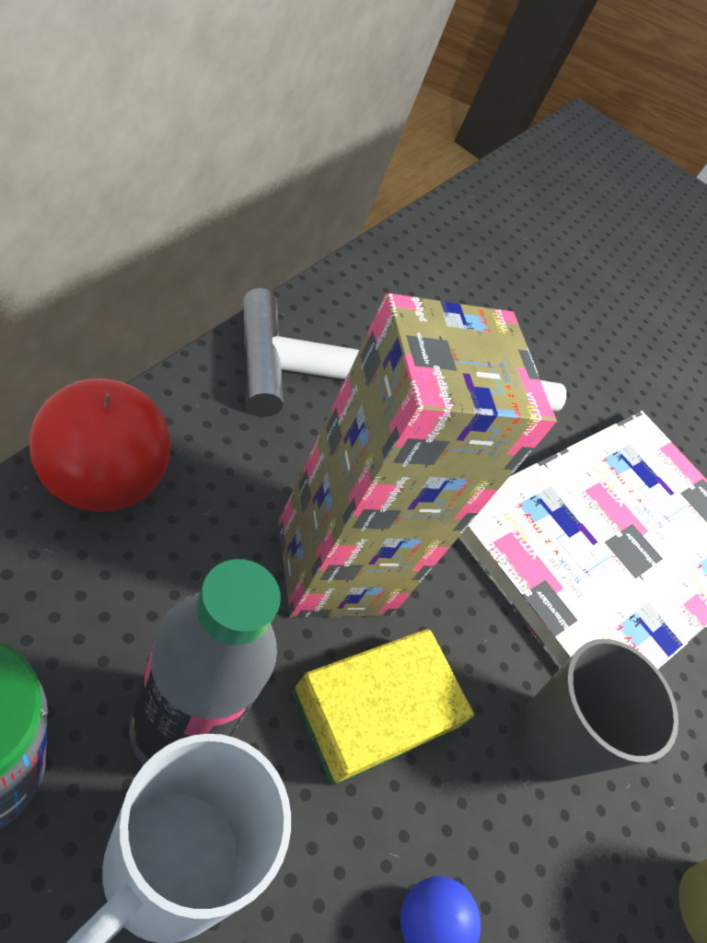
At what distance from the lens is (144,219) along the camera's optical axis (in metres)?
0.854

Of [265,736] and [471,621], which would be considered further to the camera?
[471,621]

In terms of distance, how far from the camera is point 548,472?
596 millimetres

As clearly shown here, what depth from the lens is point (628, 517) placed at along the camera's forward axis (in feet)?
1.958

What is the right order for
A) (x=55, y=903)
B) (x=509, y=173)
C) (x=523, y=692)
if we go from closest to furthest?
(x=55, y=903), (x=523, y=692), (x=509, y=173)

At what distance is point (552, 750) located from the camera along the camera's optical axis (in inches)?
17.12

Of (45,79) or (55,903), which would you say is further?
(45,79)

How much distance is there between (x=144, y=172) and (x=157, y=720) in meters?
0.642

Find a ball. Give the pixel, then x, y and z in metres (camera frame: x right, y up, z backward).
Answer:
(440,913), at (0.042, -0.213, -0.362)

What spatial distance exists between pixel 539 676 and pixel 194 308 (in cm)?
78.7

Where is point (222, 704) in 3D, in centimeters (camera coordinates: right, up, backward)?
(-5.4, -9.5, -30.8)

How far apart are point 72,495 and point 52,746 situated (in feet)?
0.440

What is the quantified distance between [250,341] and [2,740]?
1.137ft

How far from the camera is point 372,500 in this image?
36.8 cm

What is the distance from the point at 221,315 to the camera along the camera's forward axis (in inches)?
46.82

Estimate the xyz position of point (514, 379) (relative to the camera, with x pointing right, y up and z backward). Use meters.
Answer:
(0.073, 0.042, -0.343)

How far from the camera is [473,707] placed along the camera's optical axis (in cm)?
47.5

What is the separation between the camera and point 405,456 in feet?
1.117

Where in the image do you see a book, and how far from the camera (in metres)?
[602,543], 0.570 metres
